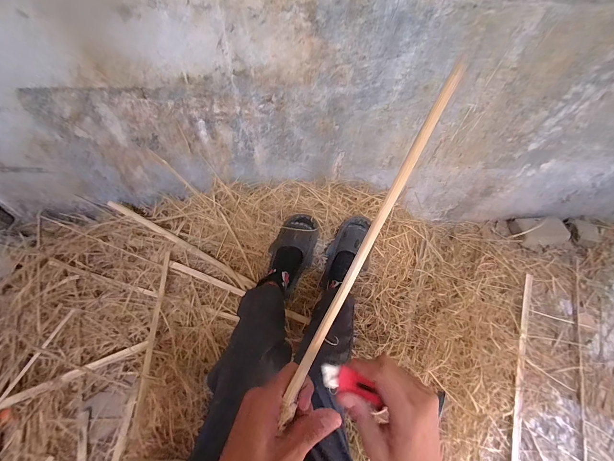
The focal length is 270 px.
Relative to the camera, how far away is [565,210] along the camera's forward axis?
1139 millimetres

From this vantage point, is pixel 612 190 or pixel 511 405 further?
pixel 612 190

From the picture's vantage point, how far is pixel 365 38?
606mm

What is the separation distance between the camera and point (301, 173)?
36.78 inches

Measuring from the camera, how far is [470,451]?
2.387ft

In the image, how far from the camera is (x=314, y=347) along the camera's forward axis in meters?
0.280

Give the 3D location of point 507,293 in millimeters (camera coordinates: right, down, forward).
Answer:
(729, 230, 988)

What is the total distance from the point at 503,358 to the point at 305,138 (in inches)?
36.09

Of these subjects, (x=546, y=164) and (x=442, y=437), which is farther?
(x=546, y=164)

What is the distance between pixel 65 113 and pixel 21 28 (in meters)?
0.195

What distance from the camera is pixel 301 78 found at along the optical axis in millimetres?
673

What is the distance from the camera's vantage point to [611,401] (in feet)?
2.782

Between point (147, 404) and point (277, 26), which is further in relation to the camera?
point (147, 404)

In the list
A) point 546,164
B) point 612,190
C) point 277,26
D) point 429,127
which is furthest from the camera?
point 612,190

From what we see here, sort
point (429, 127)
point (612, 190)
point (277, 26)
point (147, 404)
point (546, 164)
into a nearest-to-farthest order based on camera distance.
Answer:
point (429, 127), point (277, 26), point (147, 404), point (546, 164), point (612, 190)

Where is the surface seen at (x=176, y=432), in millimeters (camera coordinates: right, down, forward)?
(-322, 496, 669)

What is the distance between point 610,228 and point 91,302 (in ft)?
6.714

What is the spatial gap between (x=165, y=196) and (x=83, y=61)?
42.9cm

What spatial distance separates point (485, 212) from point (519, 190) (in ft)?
0.454

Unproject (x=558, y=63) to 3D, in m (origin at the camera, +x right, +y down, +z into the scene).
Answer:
(0.607, -0.403, 0.657)

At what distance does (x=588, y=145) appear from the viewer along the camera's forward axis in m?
0.860

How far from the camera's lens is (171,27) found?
573 mm

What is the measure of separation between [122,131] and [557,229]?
5.353 feet
